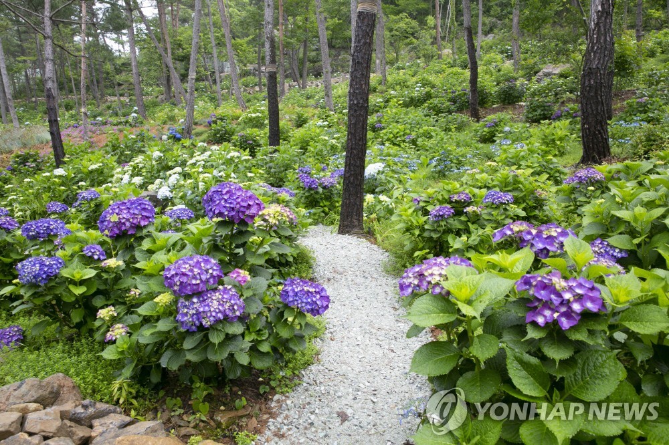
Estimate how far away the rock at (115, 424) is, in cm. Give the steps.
Edges: (91, 435), (134, 419)
Physical span ≈ 26.3 cm
Span in the image = √((134 − 91)² + (435 − 419)²) = 46 px
Focal length ≈ 390 px
Depth = focal length × physical span / span in the image = 390 × 26.3 / 46 = 223.0 cm
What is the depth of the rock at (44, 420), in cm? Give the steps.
Edges: (24, 422), (61, 422)
Physical span ≈ 19.6 cm
Span in the image = 61 − 24 = 37 px
Depth = focal length × physical span / span in the image = 390 × 19.6 / 37 = 206.6 cm
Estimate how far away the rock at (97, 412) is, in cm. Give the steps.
Edges: (67, 418), (122, 412)
Physical span ≈ 32.2 cm
Span in the image = √((122 − 67)² + (418 − 412)²) = 55 px
Depth = focal length × physical span / span in the image = 390 × 32.2 / 55 = 228.3 cm
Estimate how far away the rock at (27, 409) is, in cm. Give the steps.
Edges: (6, 411), (43, 407)
Physical span ≈ 21.1 cm
Span in the image = √((43 − 6)² + (411 − 407)²) = 37 px
Depth = focal length × physical span / span in the image = 390 × 21.1 / 37 = 222.4 cm
